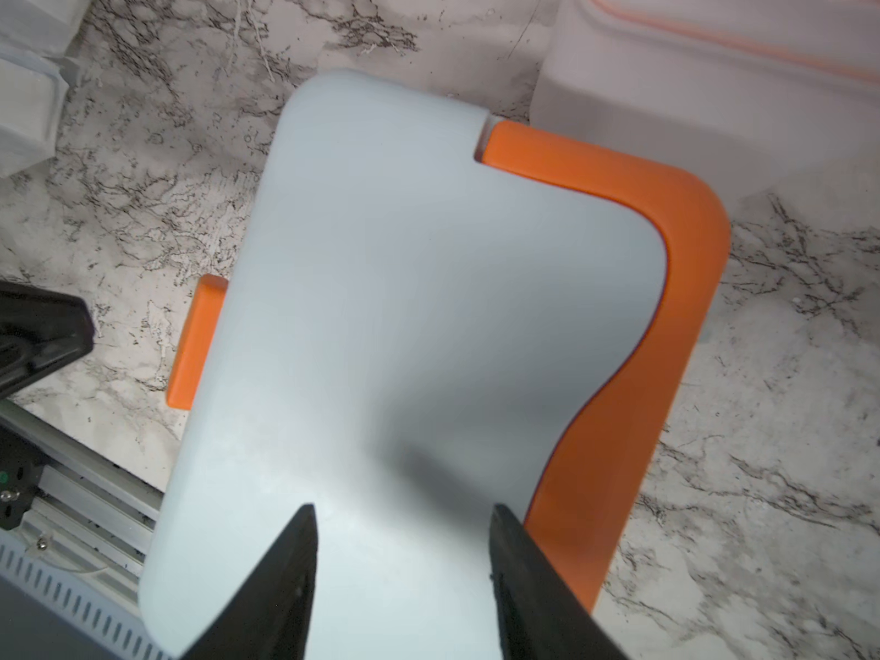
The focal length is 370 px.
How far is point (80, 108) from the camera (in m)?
0.330
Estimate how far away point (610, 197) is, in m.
0.110
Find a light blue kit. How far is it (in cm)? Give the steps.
Pixel: (405, 314)
Edge pixels: (180, 343), (649, 462)
Size in the image = √((649 − 180)² + (462 − 343)²) = 484 px
True size ≈ 17.0 cm
Distance from the camera = focal length × true size ÷ size in the image = 370 × 17.0 ÷ 484 = 13.0 cm
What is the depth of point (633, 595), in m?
0.254
